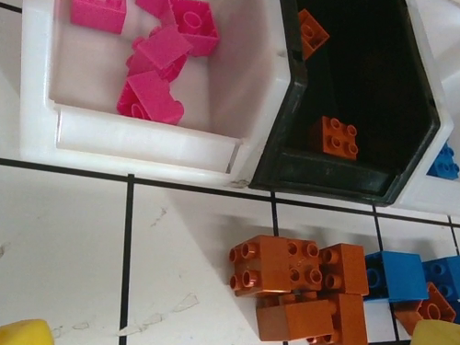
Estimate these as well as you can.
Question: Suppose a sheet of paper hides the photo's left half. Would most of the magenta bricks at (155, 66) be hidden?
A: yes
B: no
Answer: A

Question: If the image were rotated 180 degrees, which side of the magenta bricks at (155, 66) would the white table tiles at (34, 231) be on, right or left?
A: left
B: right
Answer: B

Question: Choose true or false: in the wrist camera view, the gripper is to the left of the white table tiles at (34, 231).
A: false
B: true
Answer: A

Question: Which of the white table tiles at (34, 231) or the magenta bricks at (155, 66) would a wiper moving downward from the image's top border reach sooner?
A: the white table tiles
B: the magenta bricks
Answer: B

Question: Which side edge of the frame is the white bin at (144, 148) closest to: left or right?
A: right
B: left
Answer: B

